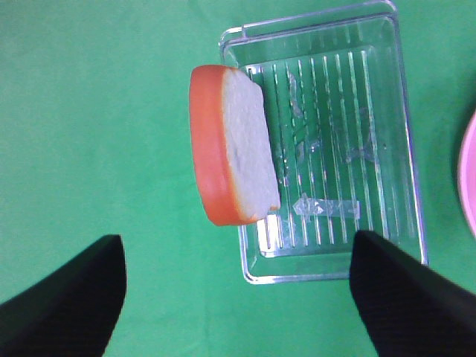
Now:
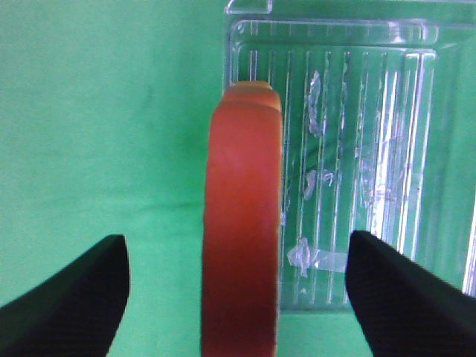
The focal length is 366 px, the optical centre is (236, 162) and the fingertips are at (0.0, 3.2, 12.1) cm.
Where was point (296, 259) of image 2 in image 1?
[300, 209]
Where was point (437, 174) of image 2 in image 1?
[397, 132]
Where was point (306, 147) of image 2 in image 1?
[294, 127]
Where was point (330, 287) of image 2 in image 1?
[331, 229]
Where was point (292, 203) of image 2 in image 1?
[291, 168]
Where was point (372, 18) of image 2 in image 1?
[317, 24]
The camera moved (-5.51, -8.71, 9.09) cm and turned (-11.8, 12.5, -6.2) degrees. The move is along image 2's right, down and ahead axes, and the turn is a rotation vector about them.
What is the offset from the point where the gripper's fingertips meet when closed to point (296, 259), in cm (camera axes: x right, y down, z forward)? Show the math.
Same point in image 1: (300, 209)
Lens distortion: small
Corrected for the turn = (300, 209) rotated by (11.8, -12.5, 6.2) degrees = (218, 135)
Parallax in y = 135 - 259 = -124 px
Pixels from centre = 135 - 162 = -27 px
Depth = (focal length * move down - pixels from centre * move ahead) / parallax = (366 * (-8.71) - (-27) * 9.09) / (-124) = (-3187.86 - (-245.43)) / (-124) = -2942.43 / (-124) = 23.7 cm
Right of the camera = (x - centre x) * depth / focal length = (296 - 236) * 23.7 / 366 = 3.9 cm
Down from the camera = (y - centre y) * depth / focal length = (259 - 162) * 23.7 / 366 = 6.3 cm
Offset = (right, down, depth) - fingertips = (3.9, 6.3, 23.7) - (0.0, 3.2, 12.1) = (3.9, 3.1, 11.6) cm
Between the fingers? no
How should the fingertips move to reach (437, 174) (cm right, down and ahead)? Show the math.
Same point in image 1: (397, 132)
Lens distortion: small
Corrected for the turn = (397, 132) rotated by (11.8, -12.5, 6.2) degrees = (318, 71)
Parallax in x = 318 - 437 = -119 px
Pixels from centre = 318 - 236 = 82 px
Depth = (focal length * move right - pixels from centre * move ahead) / parallax = (366 * (-5.51) - 82 * 9.09) / (-119) = (-2016.66 - 745.38) / (-119) = -2762.04 / (-119) = 23.2 cm
Right of the camera = (x - centre x) * depth / focal length = (437 - 236) * 23.2 / 366 = 12.7 cm
Down from the camera = (y - centre y) * depth / focal length = (174 - 162) * 23.2 / 366 = 0.8 cm
Offset = (right, down, depth) - fingertips = (12.7, 0.8, 23.2) - (0.0, 3.2, 12.1) = (12.7, -2.4, 11.1) cm
Between the fingers? no
